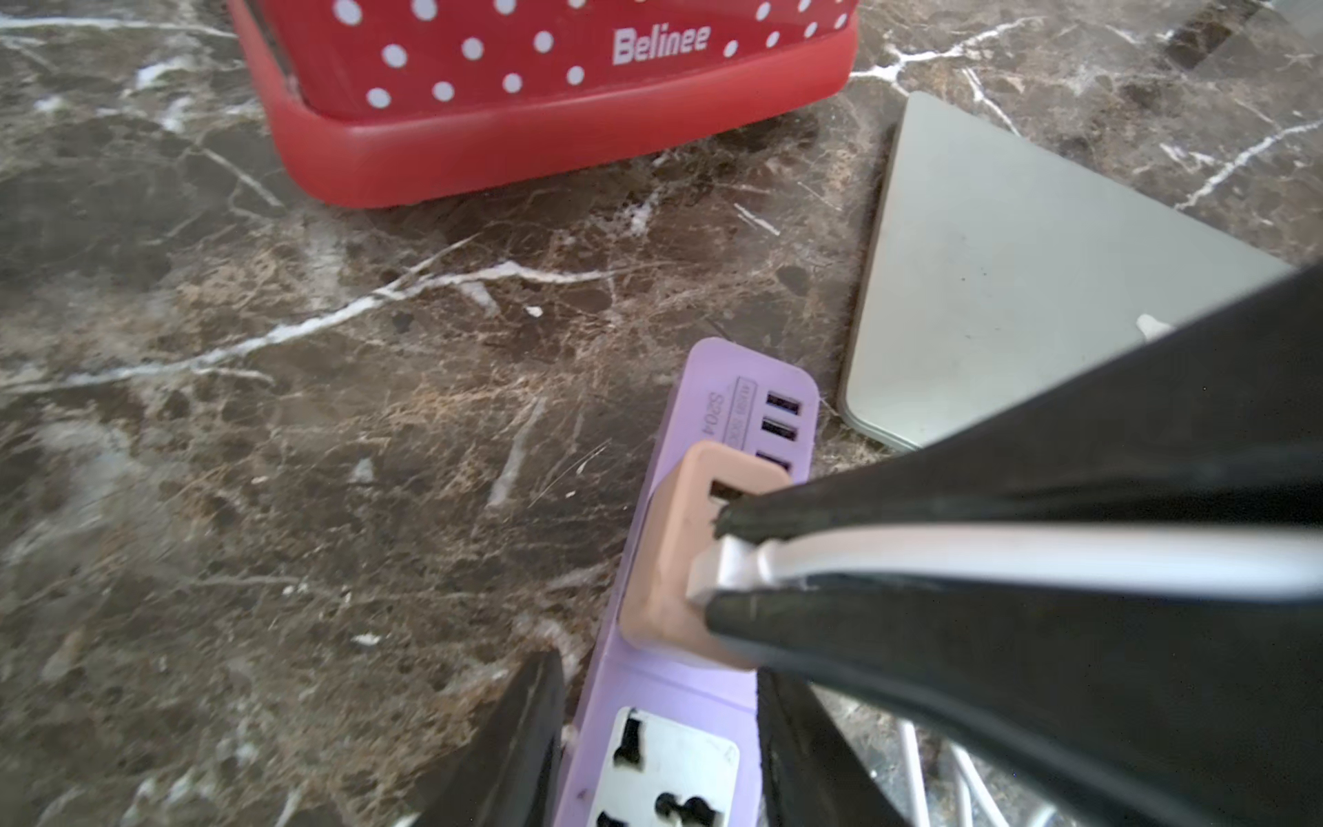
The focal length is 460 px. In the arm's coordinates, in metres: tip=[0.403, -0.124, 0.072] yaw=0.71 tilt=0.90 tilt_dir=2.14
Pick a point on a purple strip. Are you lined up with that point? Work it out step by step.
Purple strip: at (705, 373)
Spot straight below the gripper: (636, 666)
Error right in the picture ≈ 0.022 m
Error up in the picture ≈ 0.084 m
Picture right, in the arm's axes = (cos(yaw), sin(yaw)) = (cos(0.71), sin(0.71)) = (0.758, 0.652)
Picture up, in the arm's axes = (-sin(yaw), cos(yaw)) = (-0.652, 0.758)
Move = error right * picture right + error up * picture up = 0.022 * (0.758, 0.652) + 0.084 * (-0.652, 0.758) = (-0.038, 0.078) m
New position = tip + move = (0.403, -0.124) + (-0.038, 0.078) = (0.365, -0.046) m
Length of the move = sqrt((-0.038)^2 + 0.078^2) = 0.087 m
Lined up (within 0.02 m)? 0.087 >= 0.02, so no
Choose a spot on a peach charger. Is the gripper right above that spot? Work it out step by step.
Peach charger: at (662, 573)
Spot straight below the gripper: (636, 666)
Error right in the picture ≈ -0.001 m
Error up in the picture ≈ 0.017 m
Picture right, in the arm's axes = (cos(yaw), sin(yaw)) = (cos(0.71), sin(0.71)) = (0.758, 0.652)
Picture up, in the arm's axes = (-sin(yaw), cos(yaw)) = (-0.652, 0.758)
Move = error right * picture right + error up * picture up = -0.001 * (0.758, 0.652) + 0.017 * (-0.652, 0.758) = (-0.012, 0.012) m
New position = tip + move = (0.403, -0.124) + (-0.012, 0.012) = (0.391, -0.112) m
Length of the move = sqrt((-0.012)^2 + 0.012^2) = 0.017 m
Lined up (within 0.02 m)? 0.017 < 0.02, so yes
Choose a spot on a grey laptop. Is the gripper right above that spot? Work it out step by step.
Grey laptop: at (1003, 287)
Spot straight below the gripper: (636, 666)
Error right in the picture ≈ 0.179 m
Error up in the picture ≈ 0.150 m
Picture right, in the arm's axes = (cos(yaw), sin(yaw)) = (cos(0.71), sin(0.71)) = (0.758, 0.652)
Picture up, in the arm's axes = (-sin(yaw), cos(yaw)) = (-0.652, 0.758)
Move = error right * picture right + error up * picture up = 0.179 * (0.758, 0.652) + 0.150 * (-0.652, 0.758) = (0.038, 0.230) m
New position = tip + move = (0.403, -0.124) + (0.038, 0.230) = (0.441, 0.106) m
Length of the move = sqrt(0.038^2 + 0.230^2) = 0.233 m
Lined up (within 0.02 m)? 0.233 >= 0.02, so no
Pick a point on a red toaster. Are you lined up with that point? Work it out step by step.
Red toaster: at (559, 94)
Spot straight below the gripper: (636, 666)
Error right in the picture ≈ -0.034 m
Error up in the picture ≈ 0.184 m
Picture right, in the arm's axes = (cos(yaw), sin(yaw)) = (cos(0.71), sin(0.71)) = (0.758, 0.652)
Picture up, in the arm's axes = (-sin(yaw), cos(yaw)) = (-0.652, 0.758)
Move = error right * picture right + error up * picture up = -0.034 * (0.758, 0.652) + 0.184 * (-0.652, 0.758) = (-0.146, 0.117) m
New position = tip + move = (0.403, -0.124) + (-0.146, 0.117) = (0.257, -0.007) m
Length of the move = sqrt((-0.146)^2 + 0.117^2) = 0.187 m
Lined up (within 0.02 m)? 0.187 >= 0.02, so no
